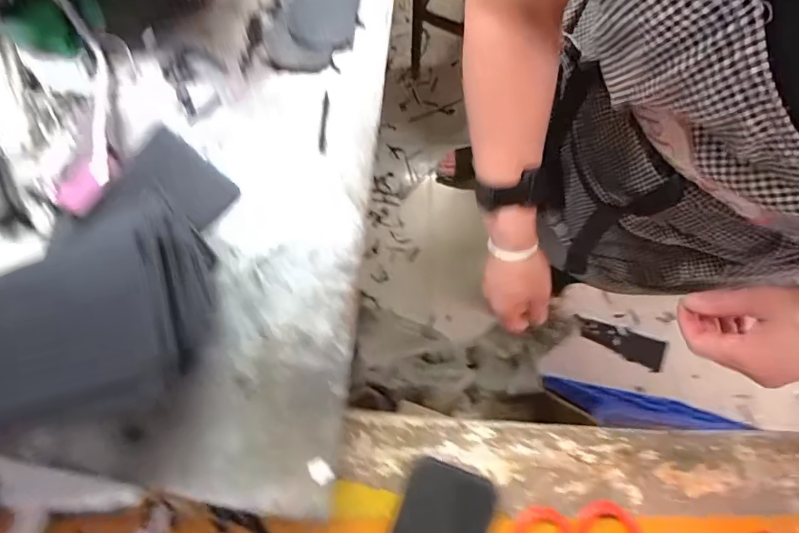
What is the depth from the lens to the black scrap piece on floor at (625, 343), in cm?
110.2
